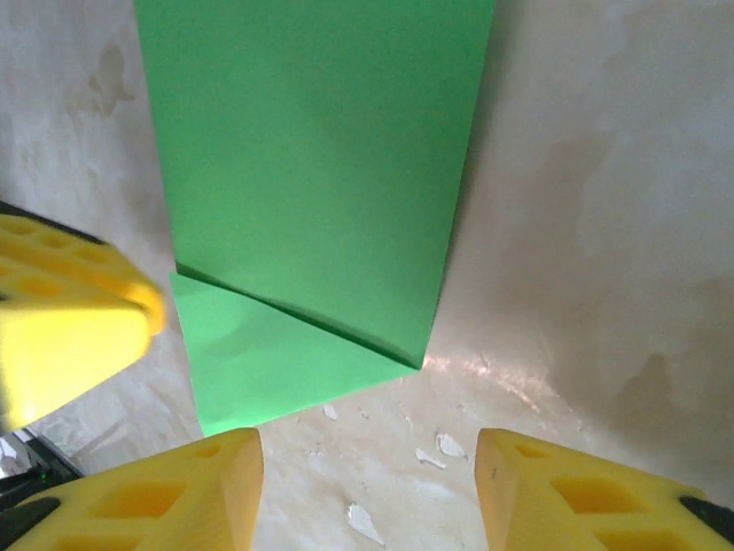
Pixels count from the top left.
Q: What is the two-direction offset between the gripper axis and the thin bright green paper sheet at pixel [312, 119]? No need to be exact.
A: 16 mm left and 58 mm up.
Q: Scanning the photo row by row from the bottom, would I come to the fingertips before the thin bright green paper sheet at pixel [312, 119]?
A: Yes.
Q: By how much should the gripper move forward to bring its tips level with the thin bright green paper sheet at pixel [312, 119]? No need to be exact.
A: Around 66 mm.
